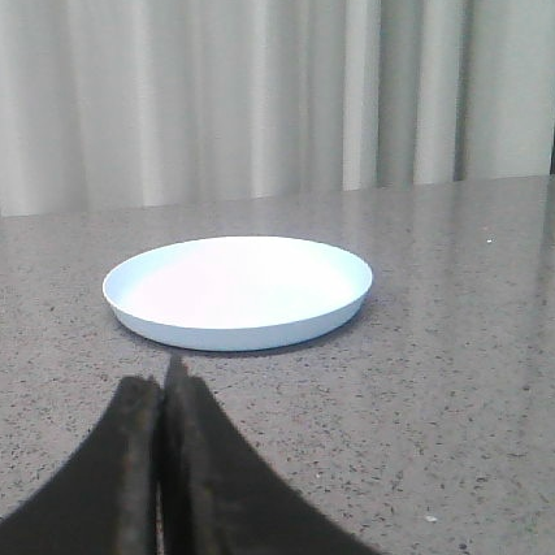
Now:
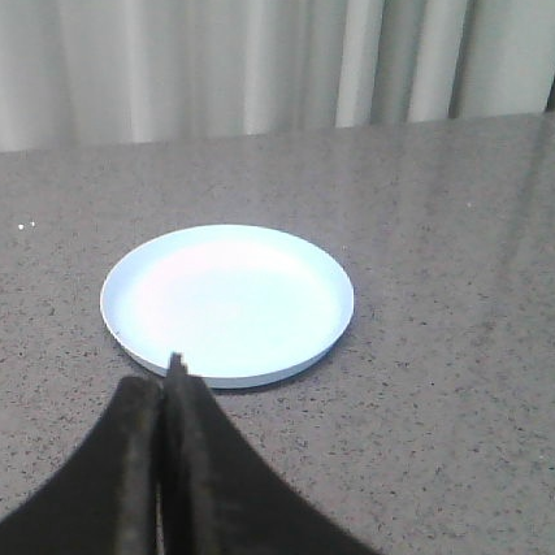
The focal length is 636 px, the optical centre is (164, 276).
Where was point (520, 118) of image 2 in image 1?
[527, 178]
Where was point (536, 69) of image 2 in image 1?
[535, 133]
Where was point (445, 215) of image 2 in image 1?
[462, 235]
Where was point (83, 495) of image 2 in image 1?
on the gripper
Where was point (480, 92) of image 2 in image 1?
[483, 159]
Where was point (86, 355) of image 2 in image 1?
[87, 337]
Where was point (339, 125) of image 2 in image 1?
[347, 189]
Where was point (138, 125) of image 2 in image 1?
[149, 195]
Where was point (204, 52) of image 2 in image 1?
[212, 120]
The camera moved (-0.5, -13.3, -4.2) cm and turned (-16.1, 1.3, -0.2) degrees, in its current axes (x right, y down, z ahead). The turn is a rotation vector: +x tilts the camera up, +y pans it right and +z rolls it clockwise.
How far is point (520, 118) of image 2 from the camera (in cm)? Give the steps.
Same point in image 1: (527, 178)
Lens distortion: small
Without the rotation = (527, 178) rotated by (16.1, -1.3, 0.2) degrees = (540, -15)
Disparity in y = -15 − 118 = -133 px
Pixels from centre = -15 − 276 = -291 px
Depth = (focal length × move down − pixels from centre × move ahead) ÷ disparity = (636 × (-13.3) − (-291) × (-4.2)) ÷ (-133) = (-8458.8 − 1222.2) ÷ (-133) = -9681 ÷ (-133) = 72.8 cm
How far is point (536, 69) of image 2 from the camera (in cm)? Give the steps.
Same point in image 1: (535, 133)
Lens distortion: small
Without the rotation = (535, 133) rotated by (16.1, -1.3, 0.2) degrees = (557, -68)
Disparity in y = -68 − 69 = -137 px
Pixels from centre = -68 − 276 = -344 px
Depth = (focal length × move down − pixels from centre × move ahead) ÷ disparity = (636 × (-13.3) − (-344) × (-4.2)) ÷ (-137) = (-8458.8 − 1444.8) ÷ (-137) = -9903.6 ÷ (-137) = 72.3 cm
